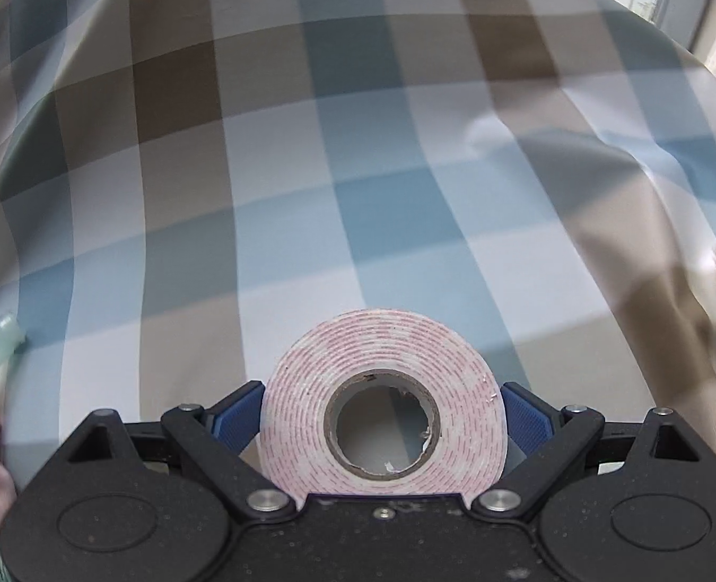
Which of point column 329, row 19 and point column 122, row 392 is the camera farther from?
point column 329, row 19
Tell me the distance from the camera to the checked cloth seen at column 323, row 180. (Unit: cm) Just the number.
23.6
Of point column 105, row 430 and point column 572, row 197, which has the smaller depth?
point column 105, row 430
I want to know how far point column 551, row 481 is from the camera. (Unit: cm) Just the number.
6.3
